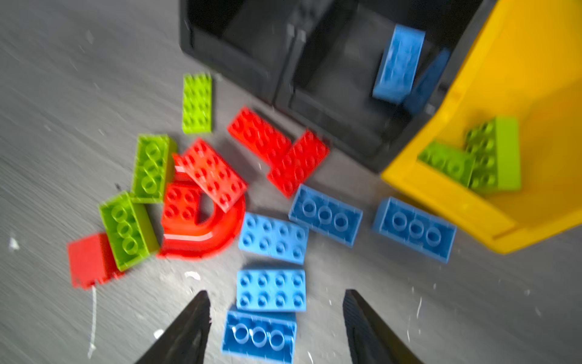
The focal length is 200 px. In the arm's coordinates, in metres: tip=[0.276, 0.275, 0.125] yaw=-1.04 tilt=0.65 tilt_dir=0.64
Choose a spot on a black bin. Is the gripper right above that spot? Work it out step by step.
Black bin: at (346, 139)
Spot straight below the gripper: (287, 260)
Gap right in the picture ≈ 0.057 m
Gap up in the picture ≈ 0.105 m
Picture right, in the arm's axes = (cos(yaw), sin(yaw)) = (cos(-1.04), sin(-1.04)) = (0.506, -0.862)
Picture up, in the arm's axes = (-sin(yaw), cos(yaw)) = (0.862, 0.506)
Move = gap right × picture right + gap up × picture up = 0.057 × (0.506, -0.862) + 0.105 × (0.862, 0.506) = (0.119, 0.004) m
Goal = tip + move = (0.276, 0.275) + (0.119, 0.004) = (0.395, 0.279) m
Length of the move = √(0.119² + 0.004²) = 0.119 m
Lined up (within 0.02 m)? 0.119 ≥ 0.02, so no
